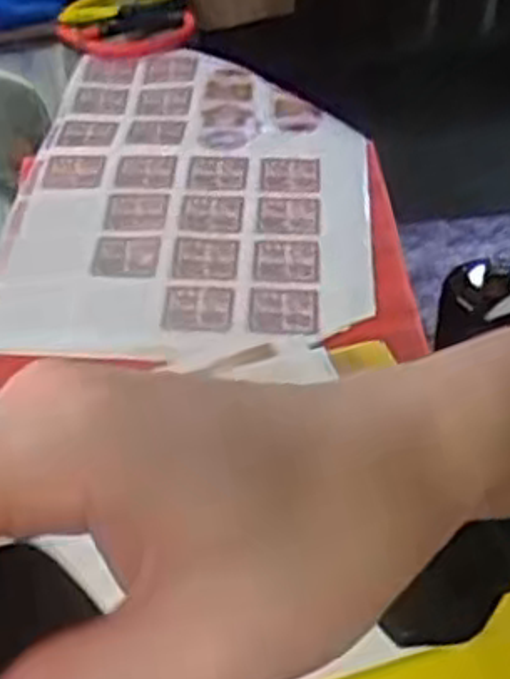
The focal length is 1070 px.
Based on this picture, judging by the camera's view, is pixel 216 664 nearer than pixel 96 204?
Yes

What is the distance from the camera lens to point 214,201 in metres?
0.623

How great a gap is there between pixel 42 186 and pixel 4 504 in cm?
48.5

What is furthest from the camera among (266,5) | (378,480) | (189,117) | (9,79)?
(266,5)

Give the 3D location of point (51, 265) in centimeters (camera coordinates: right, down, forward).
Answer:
(-11.1, -4.1, 57.5)

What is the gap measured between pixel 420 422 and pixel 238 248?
36.9cm

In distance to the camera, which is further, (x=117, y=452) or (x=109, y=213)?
(x=109, y=213)

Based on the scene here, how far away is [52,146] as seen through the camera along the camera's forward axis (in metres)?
0.682

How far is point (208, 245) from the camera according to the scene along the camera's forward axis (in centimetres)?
59.4

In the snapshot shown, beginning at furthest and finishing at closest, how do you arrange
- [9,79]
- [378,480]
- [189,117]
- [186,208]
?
[9,79]
[189,117]
[186,208]
[378,480]

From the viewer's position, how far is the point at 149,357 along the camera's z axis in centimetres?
51.9

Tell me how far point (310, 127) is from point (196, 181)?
0.095 metres

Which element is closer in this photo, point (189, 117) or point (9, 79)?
point (189, 117)

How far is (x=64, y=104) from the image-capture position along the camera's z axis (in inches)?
28.86

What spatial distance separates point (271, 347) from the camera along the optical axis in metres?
0.518

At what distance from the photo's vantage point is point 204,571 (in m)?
0.197

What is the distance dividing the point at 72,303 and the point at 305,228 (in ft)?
0.467

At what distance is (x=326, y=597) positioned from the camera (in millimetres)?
207

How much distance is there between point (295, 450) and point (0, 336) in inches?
13.95

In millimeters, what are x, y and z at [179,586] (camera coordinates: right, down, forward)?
(-14, 46, 196)

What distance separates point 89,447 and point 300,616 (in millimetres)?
54

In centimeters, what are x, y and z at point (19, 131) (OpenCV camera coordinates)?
(-18.2, -16.0, 81.4)

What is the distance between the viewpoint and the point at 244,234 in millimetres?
598
